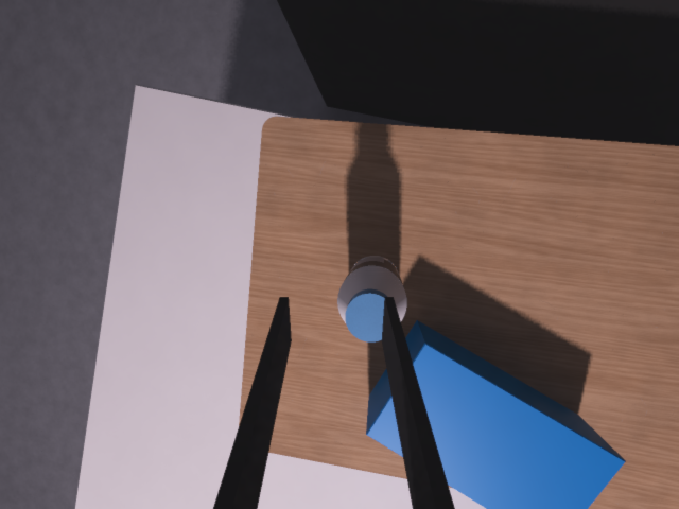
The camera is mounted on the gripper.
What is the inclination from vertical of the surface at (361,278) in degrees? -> Around 25°.
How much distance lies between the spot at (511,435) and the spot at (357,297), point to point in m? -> Around 0.182 meters.
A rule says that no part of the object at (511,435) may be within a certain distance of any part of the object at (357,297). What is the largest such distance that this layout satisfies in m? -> Around 0.031 meters.
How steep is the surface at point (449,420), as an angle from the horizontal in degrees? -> Around 0°.
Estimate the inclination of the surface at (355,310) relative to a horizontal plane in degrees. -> Around 0°.
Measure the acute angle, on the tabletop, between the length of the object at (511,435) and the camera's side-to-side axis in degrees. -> Around 30°.
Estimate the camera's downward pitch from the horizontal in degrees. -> Around 81°.
